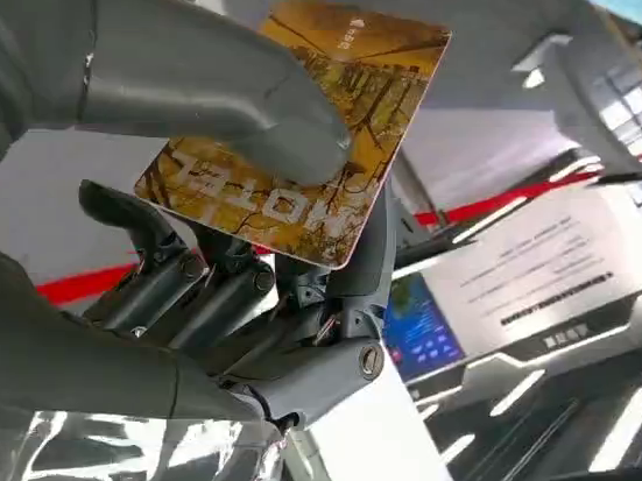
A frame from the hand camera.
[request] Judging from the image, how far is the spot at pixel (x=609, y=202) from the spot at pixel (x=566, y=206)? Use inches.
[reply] 20.0 in
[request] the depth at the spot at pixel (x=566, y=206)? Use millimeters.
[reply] 6497 mm
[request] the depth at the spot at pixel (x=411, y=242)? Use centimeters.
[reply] 125.0 cm
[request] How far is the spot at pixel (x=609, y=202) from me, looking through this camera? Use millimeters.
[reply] 6278 mm
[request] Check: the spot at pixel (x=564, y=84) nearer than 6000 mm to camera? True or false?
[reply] True
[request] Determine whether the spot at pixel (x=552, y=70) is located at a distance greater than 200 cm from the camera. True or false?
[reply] True
